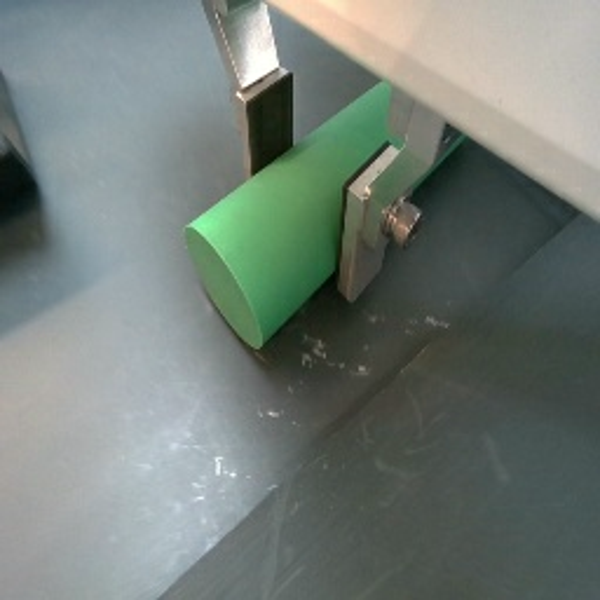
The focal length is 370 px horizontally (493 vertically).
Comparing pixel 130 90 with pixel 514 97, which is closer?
pixel 514 97

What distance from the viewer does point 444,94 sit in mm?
70

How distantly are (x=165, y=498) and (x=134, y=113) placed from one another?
15.0cm

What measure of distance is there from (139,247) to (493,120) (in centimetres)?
13.4

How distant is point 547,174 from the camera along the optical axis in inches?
2.48

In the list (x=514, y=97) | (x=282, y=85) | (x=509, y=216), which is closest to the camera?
(x=514, y=97)

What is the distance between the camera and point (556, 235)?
6.04 inches

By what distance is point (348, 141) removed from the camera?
0.141 meters

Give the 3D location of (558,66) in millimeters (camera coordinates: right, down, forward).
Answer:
(41, -27, 55)

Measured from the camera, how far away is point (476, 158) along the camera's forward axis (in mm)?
189

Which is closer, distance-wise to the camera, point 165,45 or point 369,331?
point 369,331

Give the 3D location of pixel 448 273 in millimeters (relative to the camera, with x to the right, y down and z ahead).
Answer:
(66, -9, 156)

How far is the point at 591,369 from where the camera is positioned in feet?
0.303

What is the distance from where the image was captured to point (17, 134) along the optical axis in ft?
0.565

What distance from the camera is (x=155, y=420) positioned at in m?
0.123

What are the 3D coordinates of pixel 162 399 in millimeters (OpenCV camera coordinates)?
(-45, 26, 126)

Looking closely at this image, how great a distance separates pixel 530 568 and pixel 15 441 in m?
0.143

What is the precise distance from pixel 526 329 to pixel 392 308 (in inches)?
1.85

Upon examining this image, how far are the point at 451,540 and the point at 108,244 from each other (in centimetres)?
14.6

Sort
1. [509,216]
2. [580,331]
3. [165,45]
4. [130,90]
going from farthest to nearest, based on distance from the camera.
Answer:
[165,45]
[130,90]
[509,216]
[580,331]

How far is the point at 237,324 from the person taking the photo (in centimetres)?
13.0

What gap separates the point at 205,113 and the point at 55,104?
0.261 feet

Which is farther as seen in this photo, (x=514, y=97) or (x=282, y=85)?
(x=282, y=85)
